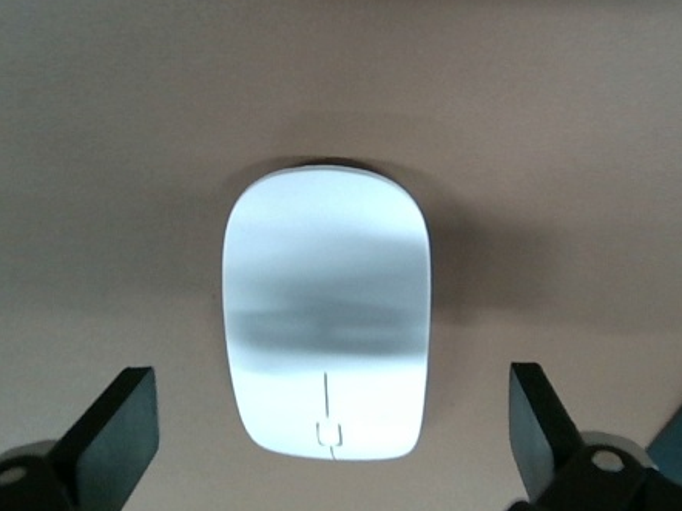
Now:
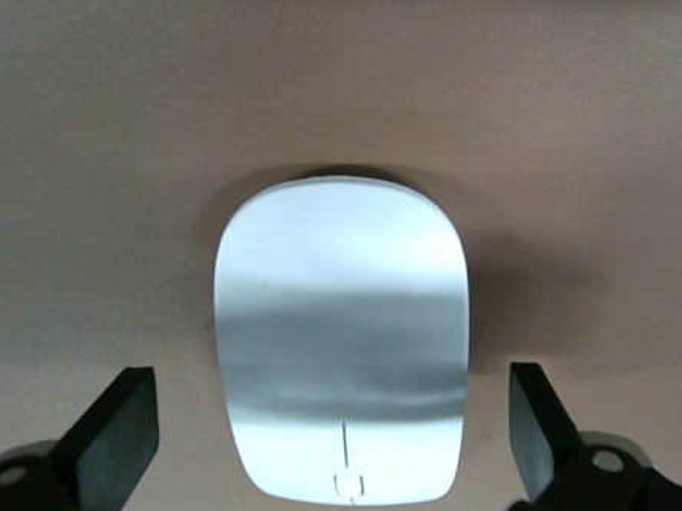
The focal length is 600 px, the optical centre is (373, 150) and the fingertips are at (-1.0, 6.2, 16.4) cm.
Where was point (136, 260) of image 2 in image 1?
[157, 232]
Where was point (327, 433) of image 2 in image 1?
[312, 383]
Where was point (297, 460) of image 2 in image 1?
[286, 412]
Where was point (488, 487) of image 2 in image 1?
[453, 453]
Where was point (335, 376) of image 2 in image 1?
[321, 335]
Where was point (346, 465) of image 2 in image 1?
[327, 415]
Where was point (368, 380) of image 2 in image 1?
[348, 334]
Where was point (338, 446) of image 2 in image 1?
[320, 397]
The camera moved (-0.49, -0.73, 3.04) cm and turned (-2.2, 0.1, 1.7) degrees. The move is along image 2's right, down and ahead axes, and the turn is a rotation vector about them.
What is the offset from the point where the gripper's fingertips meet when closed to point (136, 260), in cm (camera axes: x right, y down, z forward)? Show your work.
Match in image 1: (157, 232)
Lens distortion: small
Without the rotation = (157, 232) rotated by (2.2, -0.1, -1.7) degrees = (159, 215)
Disparity in y = 215 - 260 = -45 px
Pixels from centre = 215 - 150 = 65 px
Depth = (focal length * move down - pixels from centre * move ahead) / disparity = (600 * (-0.73) - 65 * 3.04) / (-45) = (-438 - 197.6) / (-45) = -635.6 / (-45) = 14.1 cm
Right of the camera = (x - centre x) * depth / focal length = (136 - 373) * 14.1 / 600 = -5.6 cm
Down from the camera = (y - centre y) * depth / focal length = (260 - 150) * 14.1 / 600 = 2.6 cm
Offset = (right, down, depth) - fingertips = (-5.6, 2.6, 14.1) - (-1.0, 6.2, 16.4) = (-4.6, -3.6, -2.3) cm
Between the fingers? no
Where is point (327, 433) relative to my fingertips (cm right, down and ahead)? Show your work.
Match in image 1: (312, 383)
Lens distortion: small
Without the rotation = (312, 383) rotated by (2.2, -0.1, -1.7) degrees = (318, 359)
Disparity in y = 359 - 433 = -74 px
Pixels from centre = 359 - 150 = 209 px
Depth = (focal length * move down - pixels from centre * move ahead) / disparity = (600 * (-0.73) - 209 * 3.04) / (-74) = (-438 - 635.36) / (-74) = -1073.36 / (-74) = 14.5 cm
Right of the camera = (x - centre x) * depth / focal length = (327 - 373) * 14.5 / 600 = -1.1 cm
Down from the camera = (y - centre y) * depth / focal length = (433 - 150) * 14.5 / 600 = 6.8 cm
Offset = (right, down, depth) - fingertips = (-1.1, 6.8, 14.5) - (-1.0, 6.2, 16.4) = (-0.1, 0.6, -1.9) cm
Between the fingers? yes
